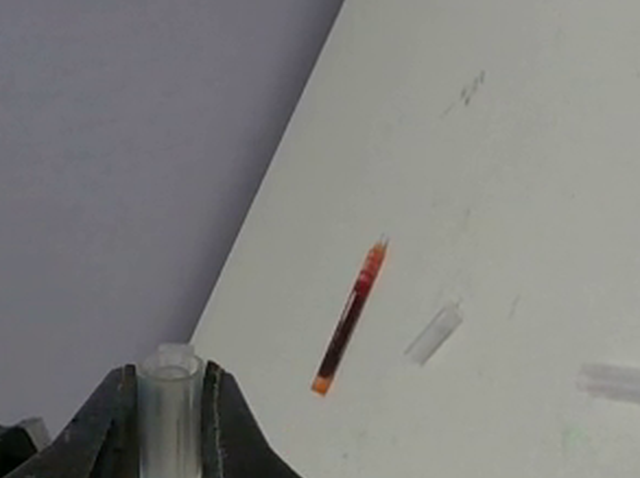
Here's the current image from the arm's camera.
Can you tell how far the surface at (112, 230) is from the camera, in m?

0.776

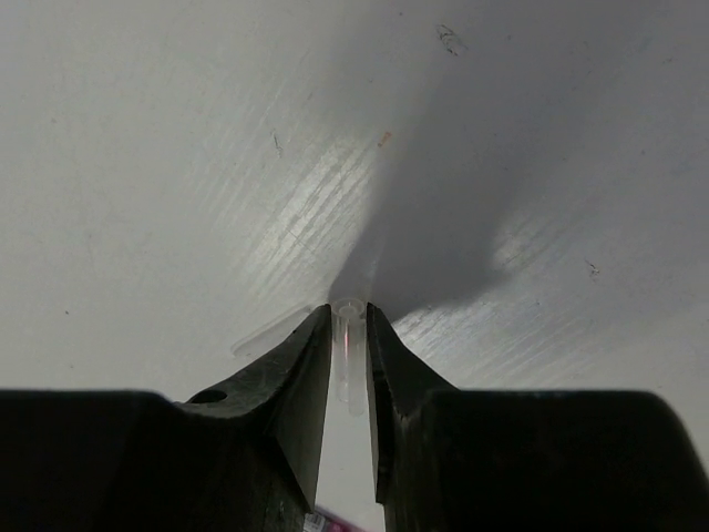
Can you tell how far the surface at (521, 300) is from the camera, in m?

0.133

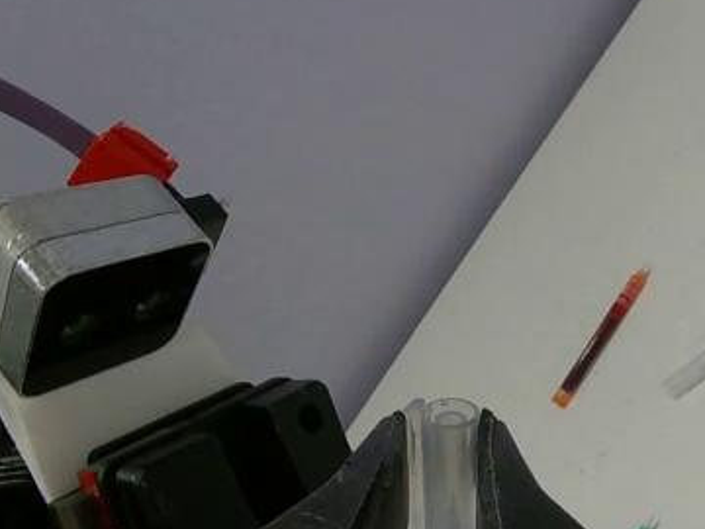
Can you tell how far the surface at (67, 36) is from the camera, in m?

0.627

